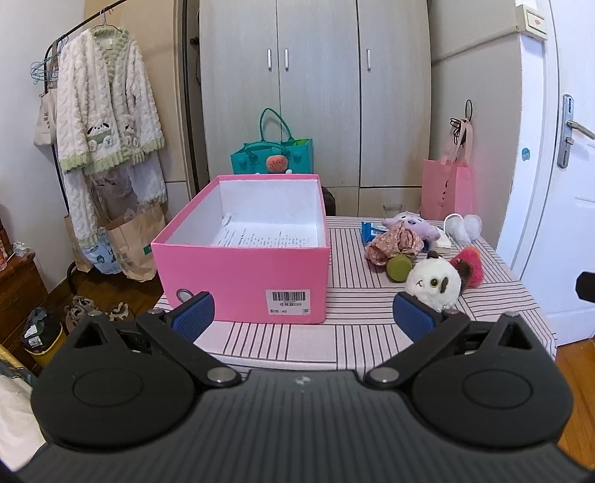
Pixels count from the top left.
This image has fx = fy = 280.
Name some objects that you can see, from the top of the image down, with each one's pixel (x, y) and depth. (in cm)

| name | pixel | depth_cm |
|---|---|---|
| white knit cardigan | [107, 118] | 86.6 |
| teal tote bag | [252, 158] | 101.9 |
| red plush toy | [275, 164] | 100.4 |
| pink tote bag | [436, 174] | 98.7 |
| pink tote bag | [459, 197] | 81.6 |
| purple plush toy | [413, 221] | 47.5 |
| white fluffy earmuffs | [466, 230] | 48.9 |
| brown paper bag | [130, 241] | 112.1 |
| pink cardboard box | [259, 244] | 50.3 |
| red plush toy | [468, 262] | 35.9 |
| brown paper bag | [82, 263] | 122.6 |
| green round plush | [398, 268] | 39.0 |
| white panda plush toy | [433, 280] | 30.9 |

